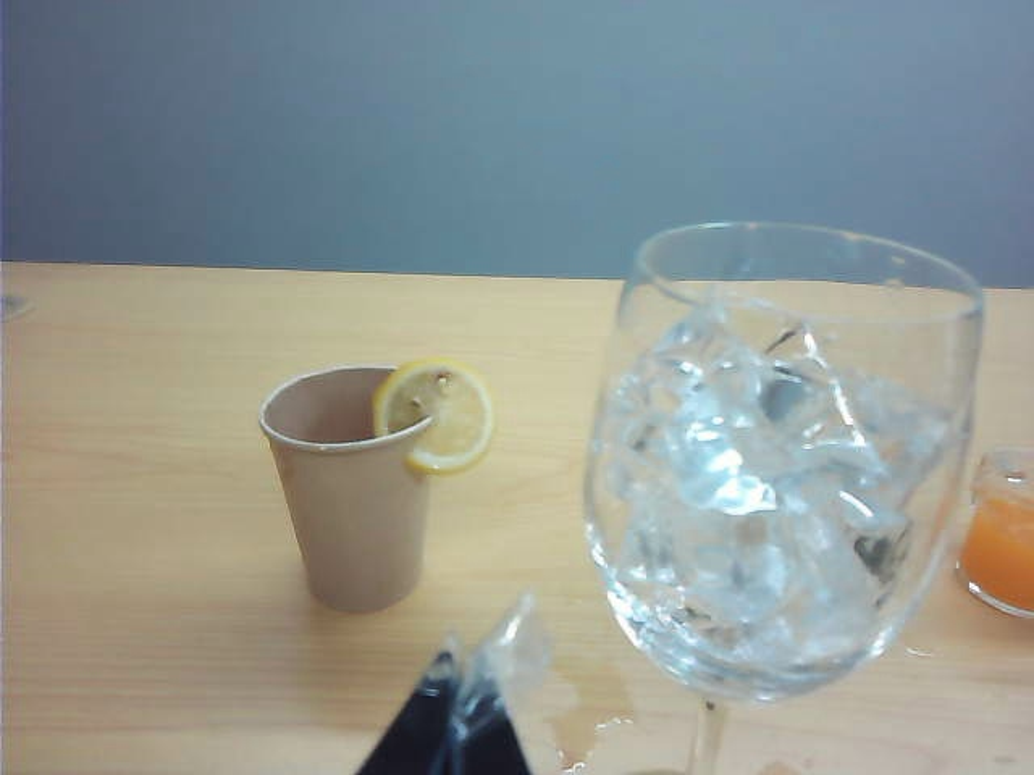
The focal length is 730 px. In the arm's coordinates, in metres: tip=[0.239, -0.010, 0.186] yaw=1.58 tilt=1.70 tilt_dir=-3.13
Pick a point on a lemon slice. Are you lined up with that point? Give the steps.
Lemon slice: pixel (440, 414)
Where the gripper would land if lowered vertically: below the picture
Error right in the picture ≈ -0.030 m
Error up in the picture ≈ 0.202 m
Picture right, in the arm's axes = (cos(yaw), sin(yaw)) = (cos(1.58), sin(1.58)) = (-0.009, 1.000)
Picture up, in the arm's axes = (-sin(yaw), cos(yaw)) = (-1.000, -0.009)
Move = error right * picture right + error up * picture up = -0.030 * (-0.009, 1.000) + 0.202 * (-1.000, -0.009) = (-0.202, -0.032) m
Target = tip + move = (0.239, -0.010) + (-0.202, -0.032) = (0.037, -0.042) m
Length of the move = sqrt((-0.202)^2 + (-0.032)^2) = 0.205 m
Lined up (within 0.02 m)? 0.205 >= 0.02, so no
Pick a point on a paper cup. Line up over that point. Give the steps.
Paper cup: pixel (353, 493)
Where the gripper would land if lowered vertically: below the picture
Error right in the picture ≈ -0.064 m
Error up in the picture ≈ 0.181 m
Picture right, in the arm's axes = (cos(yaw), sin(yaw)) = (cos(1.58), sin(1.58)) = (-0.009, 1.000)
Picture up, in the arm's axes = (-sin(yaw), cos(yaw)) = (-1.000, -0.009)
Move = error right * picture right + error up * picture up = -0.064 * (-0.009, 1.000) + 0.181 * (-1.000, -0.009) = (-0.180, -0.066) m
Target = tip + move = (0.239, -0.010) + (-0.180, -0.066) = (0.059, -0.076) m
Length of the move = sqrt((-0.180)^2 + (-0.066)^2) = 0.192 m
Lined up before moving (within 0.02 m)? 0.192 >= 0.02, so no
